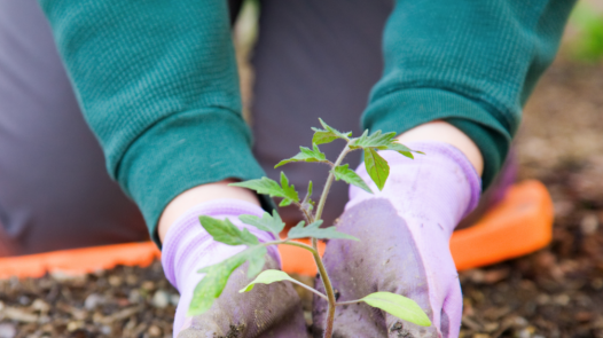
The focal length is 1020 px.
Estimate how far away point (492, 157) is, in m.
0.569
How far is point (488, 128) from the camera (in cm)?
56.2
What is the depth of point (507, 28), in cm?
56.7
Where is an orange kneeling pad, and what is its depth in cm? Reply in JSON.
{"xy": [466, 245], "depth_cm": 74.7}
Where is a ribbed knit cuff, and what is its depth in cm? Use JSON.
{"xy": [187, 159], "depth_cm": 54.6}
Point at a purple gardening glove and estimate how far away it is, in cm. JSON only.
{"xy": [414, 270], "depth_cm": 48.4}
